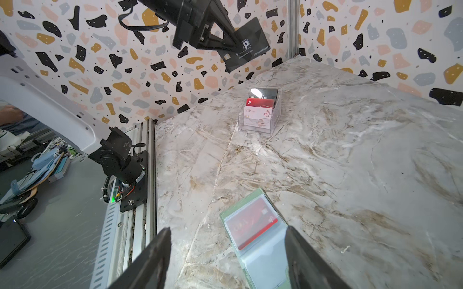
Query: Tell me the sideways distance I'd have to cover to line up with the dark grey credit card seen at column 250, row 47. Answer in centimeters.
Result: Right by 4.2 centimeters.
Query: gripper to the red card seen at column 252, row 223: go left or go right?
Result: Right.
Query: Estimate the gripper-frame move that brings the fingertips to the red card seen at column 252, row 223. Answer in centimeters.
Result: Right by 4.9 centimeters, then down by 17.6 centimeters, then forward by 14.6 centimeters.
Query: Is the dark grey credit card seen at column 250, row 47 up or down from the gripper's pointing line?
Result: Up.
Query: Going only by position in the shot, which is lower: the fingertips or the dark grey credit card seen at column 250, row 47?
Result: The fingertips.
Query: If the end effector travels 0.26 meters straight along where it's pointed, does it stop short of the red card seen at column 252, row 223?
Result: No.
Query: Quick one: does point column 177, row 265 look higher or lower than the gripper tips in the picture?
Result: Lower.
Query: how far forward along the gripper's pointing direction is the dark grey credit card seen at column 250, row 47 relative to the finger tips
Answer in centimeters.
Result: 25.3 centimeters.
